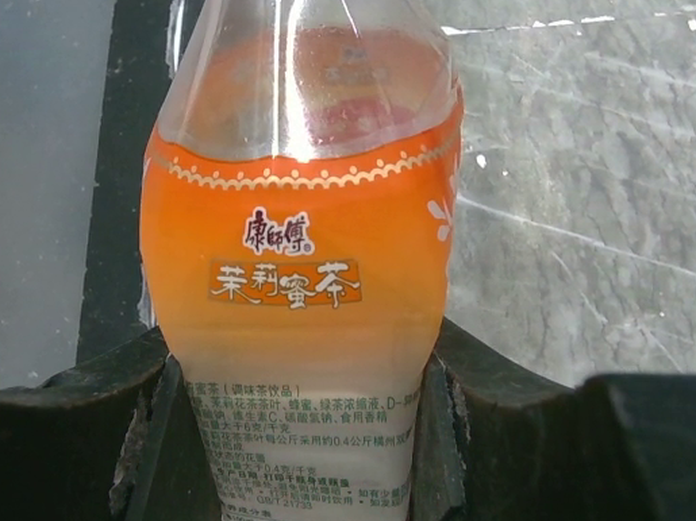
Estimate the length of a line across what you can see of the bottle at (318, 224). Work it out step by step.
Physical span ≈ 5.1 cm
Opposite edges: (142, 208), (450, 237)
Span in pixels = sqrt((450 - 142)^2 + (237 - 208)^2) = 309 px
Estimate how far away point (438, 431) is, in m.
0.031
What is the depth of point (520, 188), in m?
0.301
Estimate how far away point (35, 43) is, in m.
0.394
